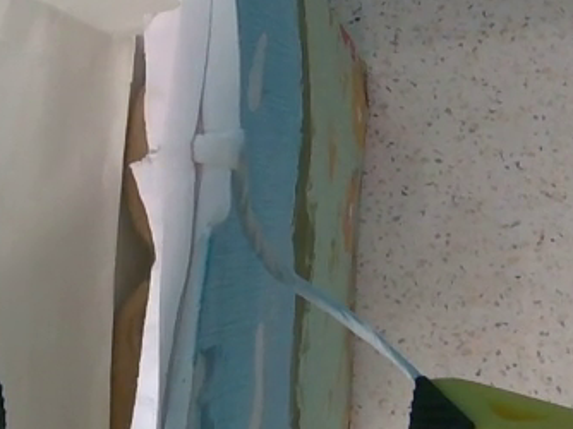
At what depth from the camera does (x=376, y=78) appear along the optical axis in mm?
343

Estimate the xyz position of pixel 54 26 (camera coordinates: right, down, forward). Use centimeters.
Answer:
(-9.6, -7.8, 26.3)

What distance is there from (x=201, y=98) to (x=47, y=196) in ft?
0.640

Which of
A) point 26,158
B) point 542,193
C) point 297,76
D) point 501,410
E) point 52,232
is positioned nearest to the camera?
point 501,410

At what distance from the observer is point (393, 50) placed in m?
0.341

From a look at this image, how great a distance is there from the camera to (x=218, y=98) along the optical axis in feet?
0.338

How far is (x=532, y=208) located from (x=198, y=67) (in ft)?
0.846

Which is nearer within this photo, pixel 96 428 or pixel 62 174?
pixel 62 174

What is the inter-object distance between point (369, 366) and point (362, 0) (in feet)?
0.602

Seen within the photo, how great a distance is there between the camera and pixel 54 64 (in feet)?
0.878

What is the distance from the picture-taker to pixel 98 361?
12.89 inches

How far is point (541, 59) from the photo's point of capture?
32.5cm

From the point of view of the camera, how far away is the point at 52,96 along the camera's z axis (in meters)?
0.270

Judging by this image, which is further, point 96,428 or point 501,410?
point 96,428

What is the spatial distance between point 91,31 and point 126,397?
6.95 inches

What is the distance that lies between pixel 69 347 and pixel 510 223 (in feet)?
0.694

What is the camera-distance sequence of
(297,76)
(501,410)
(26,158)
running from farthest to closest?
(26,158)
(297,76)
(501,410)

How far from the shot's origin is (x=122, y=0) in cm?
26.0

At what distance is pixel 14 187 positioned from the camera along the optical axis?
255 millimetres

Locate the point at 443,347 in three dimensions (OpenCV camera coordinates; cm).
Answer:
(7.3, 6.2, 33.6)

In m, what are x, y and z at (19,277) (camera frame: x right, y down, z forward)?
(-0.108, 0.026, 0.264)

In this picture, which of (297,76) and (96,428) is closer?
(297,76)

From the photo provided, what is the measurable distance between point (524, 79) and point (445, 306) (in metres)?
0.113
